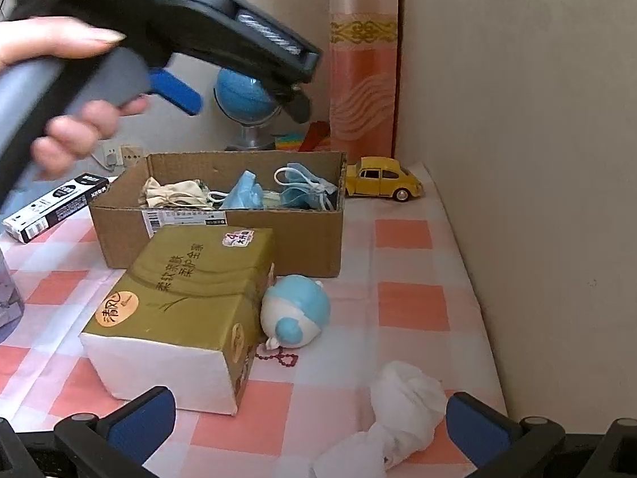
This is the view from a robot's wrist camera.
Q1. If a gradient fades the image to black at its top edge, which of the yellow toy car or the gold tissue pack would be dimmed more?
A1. The yellow toy car

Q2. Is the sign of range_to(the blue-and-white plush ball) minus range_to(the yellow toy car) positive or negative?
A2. Negative

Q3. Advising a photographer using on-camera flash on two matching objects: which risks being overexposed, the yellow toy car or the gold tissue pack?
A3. The gold tissue pack

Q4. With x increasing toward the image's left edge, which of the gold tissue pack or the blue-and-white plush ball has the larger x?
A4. The gold tissue pack

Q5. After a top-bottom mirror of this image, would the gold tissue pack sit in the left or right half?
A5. Left

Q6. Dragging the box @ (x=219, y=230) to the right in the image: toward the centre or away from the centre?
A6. Toward the centre

